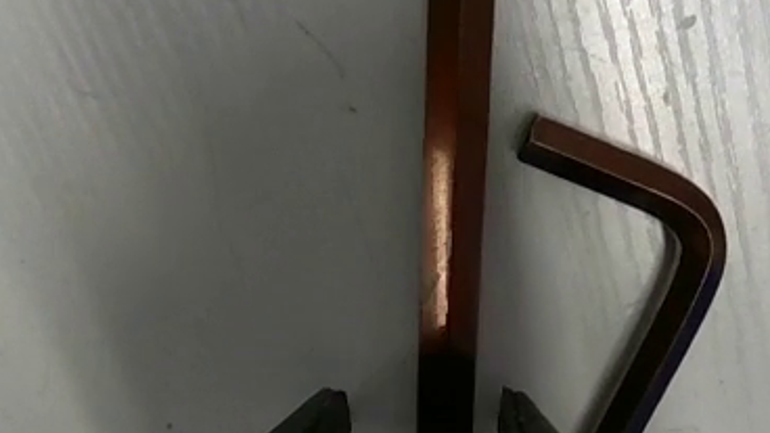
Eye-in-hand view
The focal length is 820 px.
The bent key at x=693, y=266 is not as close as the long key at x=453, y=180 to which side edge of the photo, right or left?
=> left
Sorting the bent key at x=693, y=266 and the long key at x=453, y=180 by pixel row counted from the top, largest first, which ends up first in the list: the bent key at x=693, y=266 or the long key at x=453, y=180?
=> the bent key
